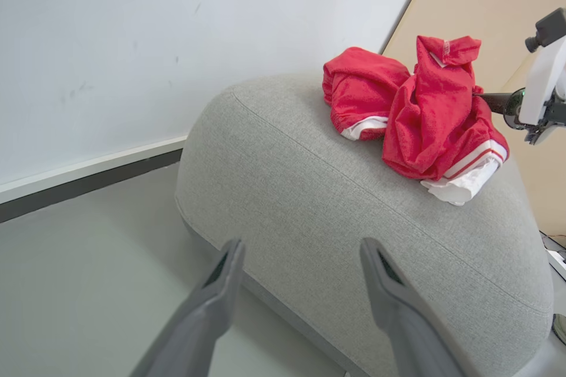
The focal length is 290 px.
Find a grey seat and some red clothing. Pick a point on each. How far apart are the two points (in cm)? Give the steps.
Grey seat: at (331, 193), depth ~ 34.5 cm
Red clothing: at (424, 112), depth ~ 31.0 cm
Difference across the image ~ 13.0 cm
Depth difference = 34.5 - 31.0 = 3.5 cm
Total distance = sqrt(difference across the image**2 + depth difference**2) = sqrt(13.0**2 + 3.5**2) = 13.5 cm
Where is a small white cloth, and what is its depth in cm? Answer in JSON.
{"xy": [457, 186], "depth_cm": 31.6}
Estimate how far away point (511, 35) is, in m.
1.158
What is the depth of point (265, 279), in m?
0.432
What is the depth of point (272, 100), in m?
0.383
